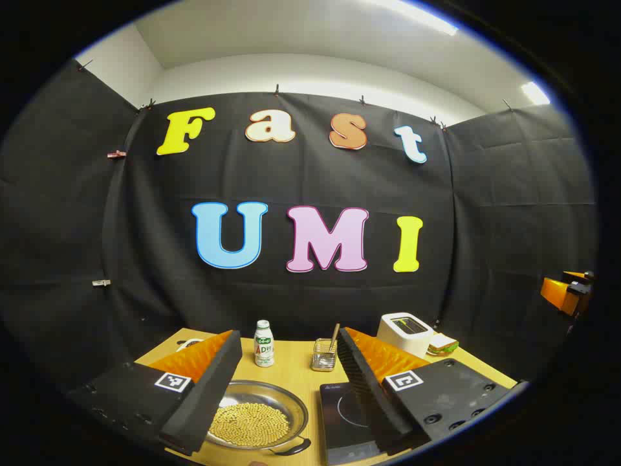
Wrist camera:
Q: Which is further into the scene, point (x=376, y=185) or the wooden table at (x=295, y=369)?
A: point (x=376, y=185)
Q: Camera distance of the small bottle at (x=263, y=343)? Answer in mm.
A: 541mm
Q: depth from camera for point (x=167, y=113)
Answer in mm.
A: 805mm
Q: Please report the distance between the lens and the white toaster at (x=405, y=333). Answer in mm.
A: 522mm
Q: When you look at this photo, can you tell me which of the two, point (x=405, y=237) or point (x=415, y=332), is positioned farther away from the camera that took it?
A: point (x=405, y=237)
